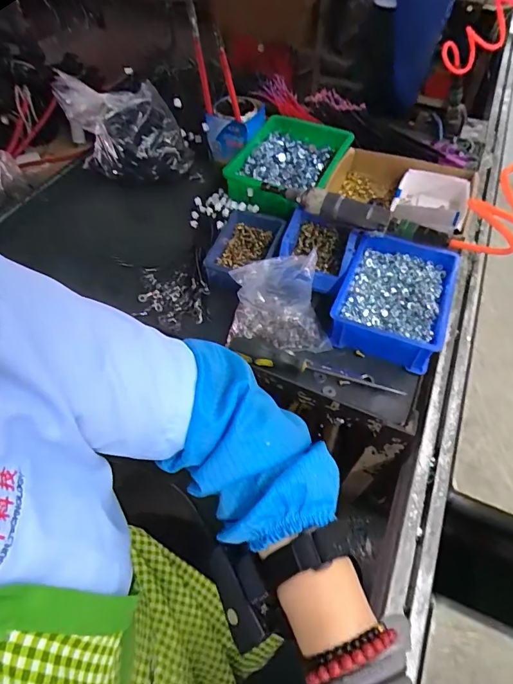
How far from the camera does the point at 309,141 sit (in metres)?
0.83

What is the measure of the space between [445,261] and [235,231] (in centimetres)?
33.9

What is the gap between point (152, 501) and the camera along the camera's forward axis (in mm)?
600

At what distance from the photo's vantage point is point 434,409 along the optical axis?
0.54 meters

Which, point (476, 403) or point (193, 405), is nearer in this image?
point (193, 405)

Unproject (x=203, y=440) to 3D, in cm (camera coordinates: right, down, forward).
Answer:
(-4.0, 7.4, 30.5)

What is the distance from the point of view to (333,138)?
31.92 inches

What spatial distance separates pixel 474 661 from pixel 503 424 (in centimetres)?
26.9

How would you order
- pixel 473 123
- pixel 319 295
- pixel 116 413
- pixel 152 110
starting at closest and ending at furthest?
pixel 116 413, pixel 319 295, pixel 152 110, pixel 473 123

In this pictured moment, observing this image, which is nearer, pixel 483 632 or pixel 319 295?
pixel 483 632

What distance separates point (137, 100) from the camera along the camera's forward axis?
687 millimetres

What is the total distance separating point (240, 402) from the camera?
1.015 feet

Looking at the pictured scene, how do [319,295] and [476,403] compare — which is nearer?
[476,403]

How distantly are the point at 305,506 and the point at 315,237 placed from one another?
0.50m

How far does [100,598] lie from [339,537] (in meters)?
0.17

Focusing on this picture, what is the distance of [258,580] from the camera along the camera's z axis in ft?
0.98

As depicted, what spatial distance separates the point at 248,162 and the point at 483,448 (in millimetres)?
611

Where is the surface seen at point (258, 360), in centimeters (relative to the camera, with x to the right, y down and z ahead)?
(0.2, 2.6, 54.6)

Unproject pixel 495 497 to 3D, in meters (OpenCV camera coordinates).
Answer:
(0.281, 0.182, 0.475)

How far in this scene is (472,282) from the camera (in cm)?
68.4

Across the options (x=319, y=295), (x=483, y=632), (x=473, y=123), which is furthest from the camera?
(x=473, y=123)

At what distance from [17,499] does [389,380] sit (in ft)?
1.50

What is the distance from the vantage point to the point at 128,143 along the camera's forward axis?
0.69 m
